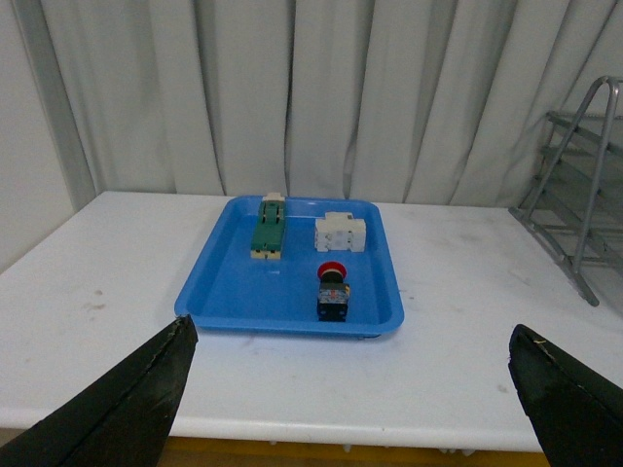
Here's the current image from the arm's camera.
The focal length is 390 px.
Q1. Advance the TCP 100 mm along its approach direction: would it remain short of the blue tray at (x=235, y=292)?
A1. Yes

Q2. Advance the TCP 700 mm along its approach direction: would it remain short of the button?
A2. No

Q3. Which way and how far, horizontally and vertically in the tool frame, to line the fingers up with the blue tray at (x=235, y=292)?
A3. Left 109 mm, down 249 mm

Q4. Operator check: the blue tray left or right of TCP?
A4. left

